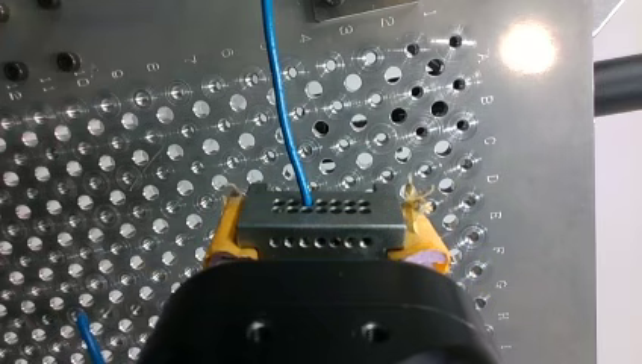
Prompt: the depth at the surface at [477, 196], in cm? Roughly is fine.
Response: Its depth is about 24 centimeters.

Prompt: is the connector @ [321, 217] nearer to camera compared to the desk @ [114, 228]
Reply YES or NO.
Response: YES

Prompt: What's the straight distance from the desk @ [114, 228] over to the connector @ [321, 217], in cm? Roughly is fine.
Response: 19 centimeters

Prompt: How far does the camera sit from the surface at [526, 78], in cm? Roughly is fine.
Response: It's roughly 22 centimeters from the lens.

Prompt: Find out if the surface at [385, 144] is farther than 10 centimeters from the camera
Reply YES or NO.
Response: YES

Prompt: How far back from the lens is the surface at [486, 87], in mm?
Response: Maybe 222 millimeters.

